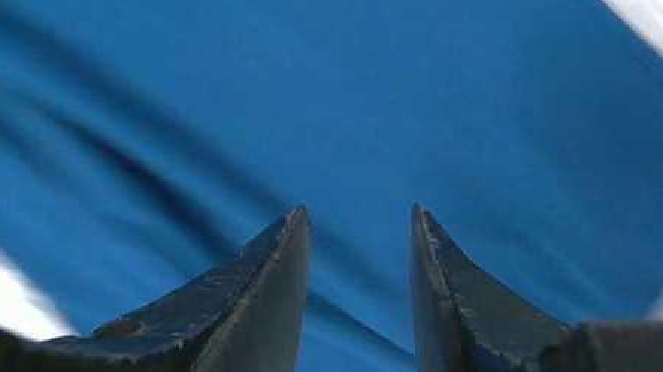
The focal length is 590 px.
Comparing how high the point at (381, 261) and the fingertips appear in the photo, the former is lower.
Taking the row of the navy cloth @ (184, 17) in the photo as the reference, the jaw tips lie below it.
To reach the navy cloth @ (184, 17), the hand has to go left.
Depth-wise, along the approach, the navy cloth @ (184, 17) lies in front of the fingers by 11.6 cm.
